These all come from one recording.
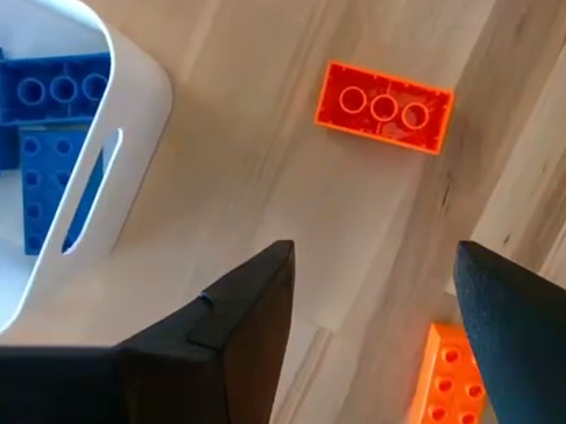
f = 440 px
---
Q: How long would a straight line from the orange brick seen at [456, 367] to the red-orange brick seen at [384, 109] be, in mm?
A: Best guess: 138 mm.
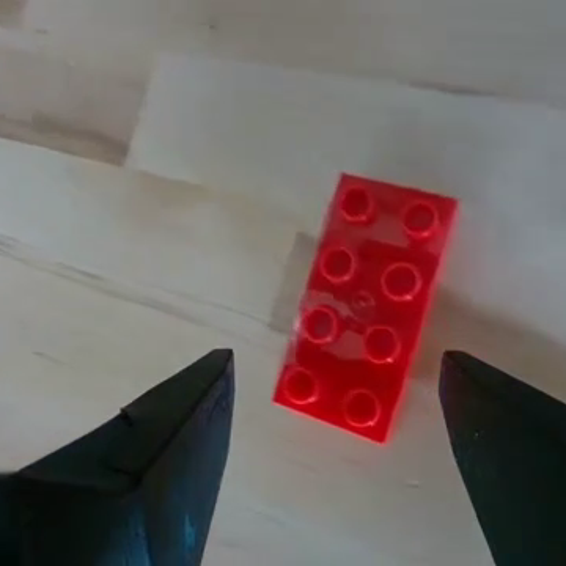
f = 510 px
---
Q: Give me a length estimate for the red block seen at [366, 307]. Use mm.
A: About 62 mm.
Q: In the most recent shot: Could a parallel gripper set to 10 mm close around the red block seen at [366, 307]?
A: Nope.
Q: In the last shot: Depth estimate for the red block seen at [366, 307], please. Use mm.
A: It's 126 mm away.
